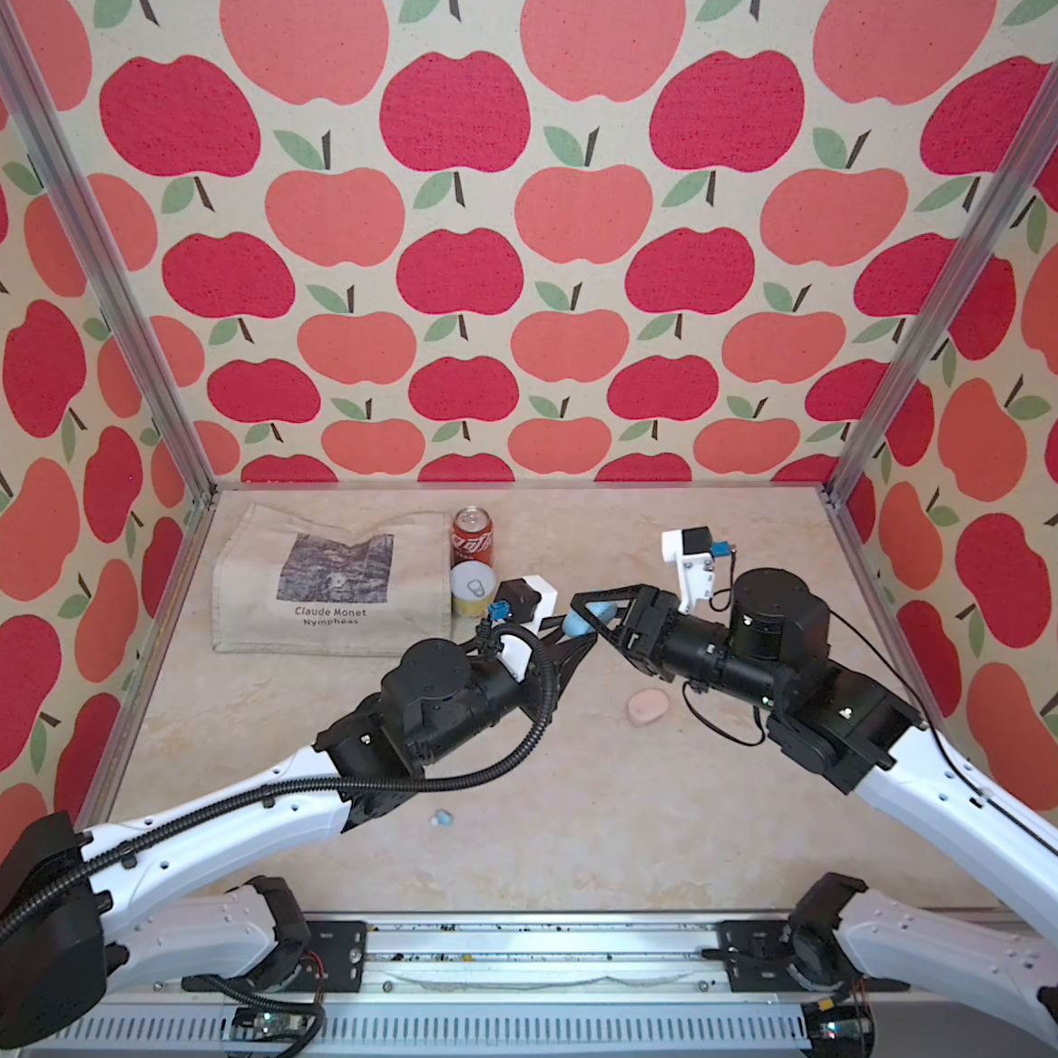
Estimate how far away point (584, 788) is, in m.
0.884
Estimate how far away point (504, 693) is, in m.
0.607
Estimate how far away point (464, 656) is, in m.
0.541
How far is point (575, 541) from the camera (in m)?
1.166
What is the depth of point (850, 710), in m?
0.509
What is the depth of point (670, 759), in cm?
90.5
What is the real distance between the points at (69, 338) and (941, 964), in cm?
118.4
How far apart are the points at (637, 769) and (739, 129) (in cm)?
84.2
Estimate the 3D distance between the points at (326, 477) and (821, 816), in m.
0.979
